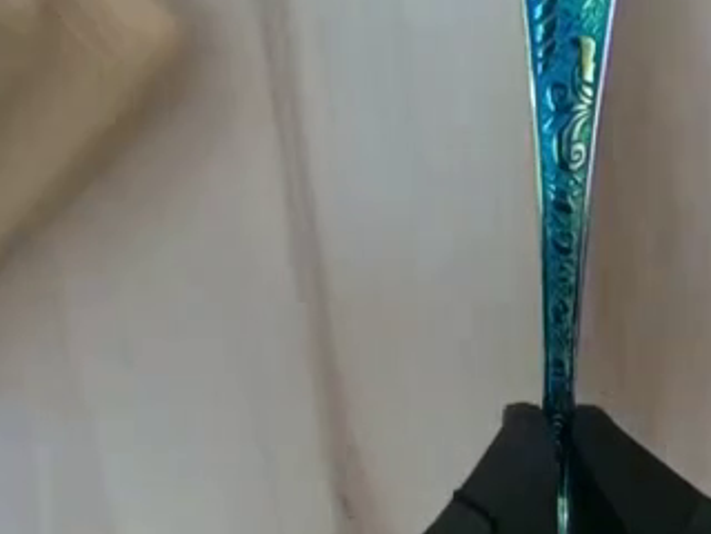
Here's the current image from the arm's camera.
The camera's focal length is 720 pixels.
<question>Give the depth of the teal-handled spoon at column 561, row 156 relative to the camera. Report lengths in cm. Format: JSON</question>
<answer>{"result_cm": 8.8}</answer>
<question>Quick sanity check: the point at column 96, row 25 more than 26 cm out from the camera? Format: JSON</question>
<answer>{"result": false}</answer>
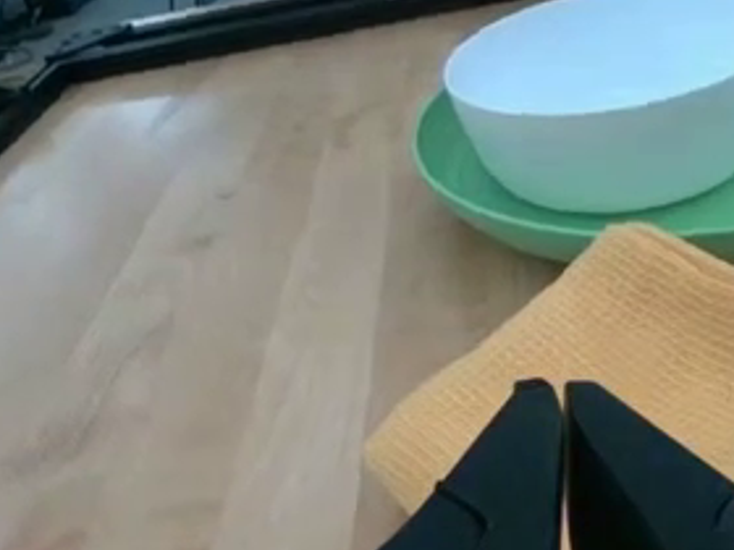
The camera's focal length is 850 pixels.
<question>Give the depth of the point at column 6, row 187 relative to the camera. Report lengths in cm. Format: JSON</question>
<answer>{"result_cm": 59.3}</answer>
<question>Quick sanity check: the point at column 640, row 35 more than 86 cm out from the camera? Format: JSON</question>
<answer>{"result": false}</answer>
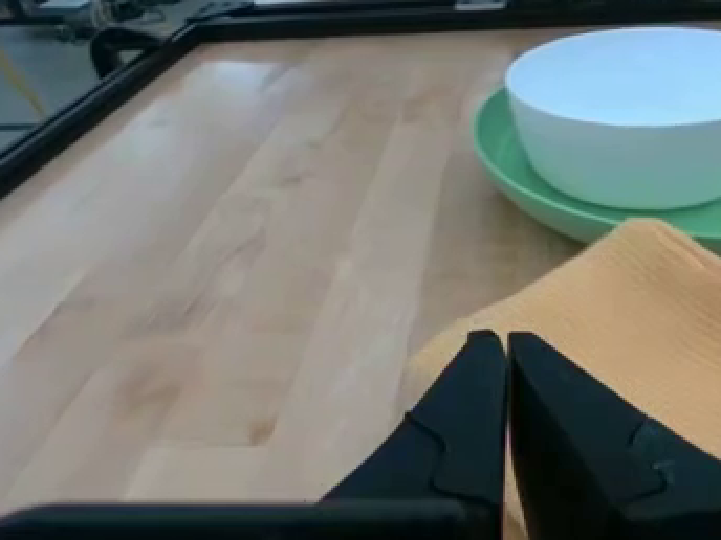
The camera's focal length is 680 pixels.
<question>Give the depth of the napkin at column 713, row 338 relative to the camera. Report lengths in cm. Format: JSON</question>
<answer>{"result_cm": 20.3}</answer>
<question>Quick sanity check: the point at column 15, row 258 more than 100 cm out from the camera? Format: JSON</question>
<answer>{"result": false}</answer>
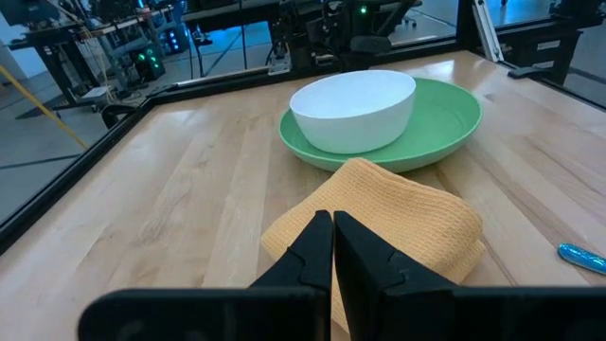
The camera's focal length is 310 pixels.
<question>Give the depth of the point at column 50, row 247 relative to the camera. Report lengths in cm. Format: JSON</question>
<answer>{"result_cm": 33.5}</answer>
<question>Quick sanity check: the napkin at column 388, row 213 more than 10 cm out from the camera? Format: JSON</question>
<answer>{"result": true}</answer>
